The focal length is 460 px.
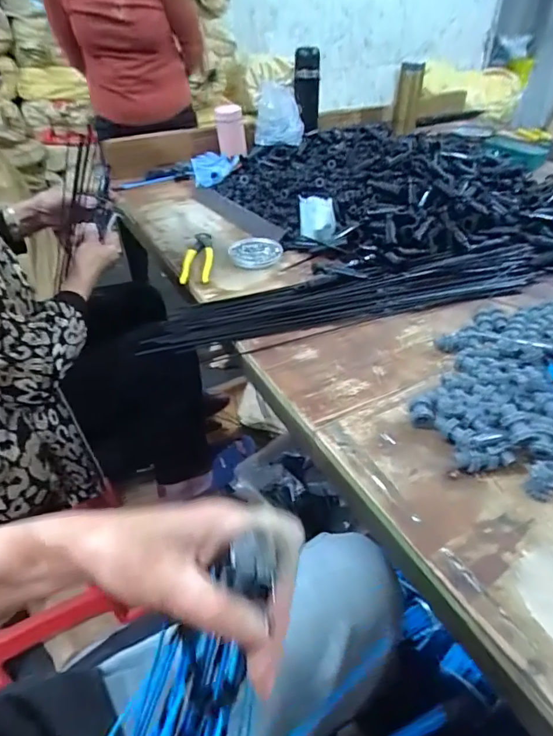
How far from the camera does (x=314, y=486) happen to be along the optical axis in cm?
105.9

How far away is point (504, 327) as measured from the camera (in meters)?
0.593

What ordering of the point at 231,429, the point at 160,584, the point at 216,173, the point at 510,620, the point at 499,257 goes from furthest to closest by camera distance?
1. the point at 231,429
2. the point at 216,173
3. the point at 499,257
4. the point at 510,620
5. the point at 160,584

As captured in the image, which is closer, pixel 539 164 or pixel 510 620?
pixel 510 620

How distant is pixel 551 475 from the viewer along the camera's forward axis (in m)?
0.403

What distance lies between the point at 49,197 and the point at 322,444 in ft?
2.288

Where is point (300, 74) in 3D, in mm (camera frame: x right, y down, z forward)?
(56, -703, 1104)

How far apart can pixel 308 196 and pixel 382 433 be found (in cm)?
59.6

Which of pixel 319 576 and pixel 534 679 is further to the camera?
pixel 319 576

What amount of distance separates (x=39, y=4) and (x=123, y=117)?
17.05 inches

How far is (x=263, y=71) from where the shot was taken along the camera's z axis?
2.027 m

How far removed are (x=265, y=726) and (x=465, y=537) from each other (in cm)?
22.5

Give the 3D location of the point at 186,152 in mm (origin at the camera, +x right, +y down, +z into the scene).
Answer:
(-222, -533, 1144)

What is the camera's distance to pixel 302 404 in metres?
0.524

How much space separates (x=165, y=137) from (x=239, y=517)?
106.1 centimetres

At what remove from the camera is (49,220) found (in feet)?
2.813

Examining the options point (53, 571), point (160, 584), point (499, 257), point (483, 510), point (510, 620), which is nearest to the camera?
point (160, 584)

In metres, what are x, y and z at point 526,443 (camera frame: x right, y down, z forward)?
(0.233, 0.070, 0.432)

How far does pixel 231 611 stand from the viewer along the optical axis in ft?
0.781

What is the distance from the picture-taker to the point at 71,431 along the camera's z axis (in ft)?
2.374

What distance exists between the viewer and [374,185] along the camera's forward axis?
828mm

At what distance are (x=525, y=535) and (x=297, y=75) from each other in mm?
1116

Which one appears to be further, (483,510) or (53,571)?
(483,510)
